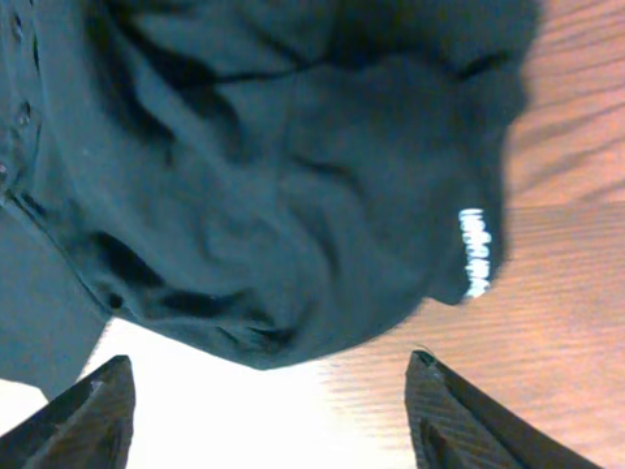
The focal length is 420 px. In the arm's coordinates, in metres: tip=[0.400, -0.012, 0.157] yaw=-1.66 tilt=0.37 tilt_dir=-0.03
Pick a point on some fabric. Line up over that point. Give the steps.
Fabric: at (244, 170)
Where the gripper would land: (274, 276)
Error right in the image ≈ -0.015 m
Error up in the image ≈ 0.058 m
Image right, in the arm's axes = (cos(yaw), sin(yaw)) = (cos(-1.66), sin(-1.66)) = (-0.089, -0.996)
Image up, in the arm's axes = (-sin(yaw), cos(yaw)) = (0.996, -0.089)
Move = error right × image right + error up × image up = -0.015 × (-0.089, -0.996) + 0.058 × (0.996, -0.089) = (0.059, 0.010) m
Goal = tip + move = (0.400, -0.012) + (0.059, 0.010) = (0.459, -0.002) m
Length of the move = √(0.059² + 0.010²) = 0.060 m
Lined up already (within 0.02 m)? 0.060 ≥ 0.02, so no
